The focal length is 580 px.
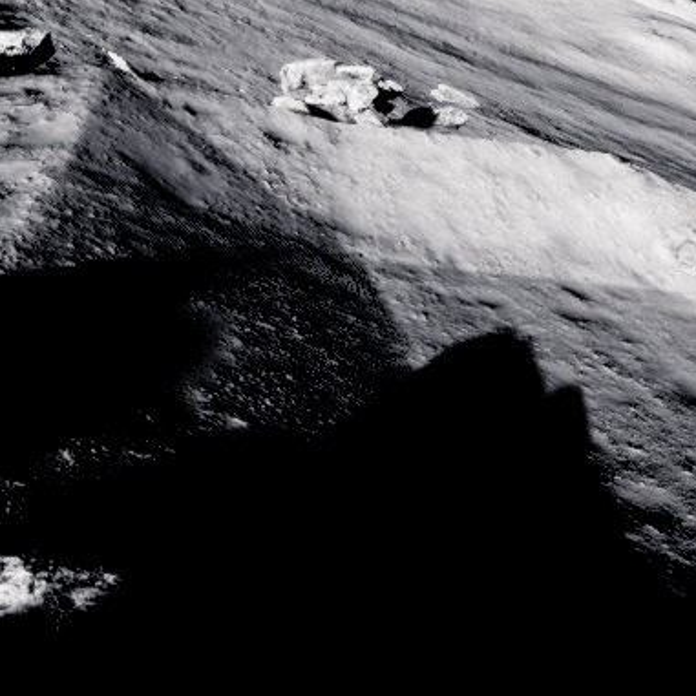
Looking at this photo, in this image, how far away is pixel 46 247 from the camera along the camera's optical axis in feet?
19.3

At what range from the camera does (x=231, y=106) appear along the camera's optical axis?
10.7 m

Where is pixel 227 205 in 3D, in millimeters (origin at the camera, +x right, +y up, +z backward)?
(-1586, 1924, -8487)

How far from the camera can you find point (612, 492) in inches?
207

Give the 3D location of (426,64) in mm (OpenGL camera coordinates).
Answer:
(6913, 23579, -50485)

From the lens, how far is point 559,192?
11487mm

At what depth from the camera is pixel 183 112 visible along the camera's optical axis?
1020 cm

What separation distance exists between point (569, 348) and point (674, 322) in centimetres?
285

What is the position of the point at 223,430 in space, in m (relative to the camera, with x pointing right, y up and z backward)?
(-0.92, -0.64, -4.57)

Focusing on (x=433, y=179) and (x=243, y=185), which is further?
(x=433, y=179)

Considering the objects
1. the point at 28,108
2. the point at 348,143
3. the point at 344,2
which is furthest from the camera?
the point at 344,2

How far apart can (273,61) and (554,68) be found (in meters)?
46.7

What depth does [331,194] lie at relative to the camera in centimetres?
987

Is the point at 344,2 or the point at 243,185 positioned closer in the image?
the point at 243,185

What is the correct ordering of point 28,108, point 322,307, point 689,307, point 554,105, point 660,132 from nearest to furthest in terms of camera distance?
1. point 322,307
2. point 28,108
3. point 689,307
4. point 554,105
5. point 660,132

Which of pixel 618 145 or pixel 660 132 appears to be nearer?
pixel 618 145

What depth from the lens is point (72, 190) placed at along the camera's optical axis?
23.0 feet

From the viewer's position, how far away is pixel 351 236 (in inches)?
365

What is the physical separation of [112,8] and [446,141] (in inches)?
1365

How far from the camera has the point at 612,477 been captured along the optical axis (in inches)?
215

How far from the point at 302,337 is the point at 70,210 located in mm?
2733

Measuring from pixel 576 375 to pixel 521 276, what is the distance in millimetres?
2932

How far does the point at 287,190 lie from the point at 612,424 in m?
6.09
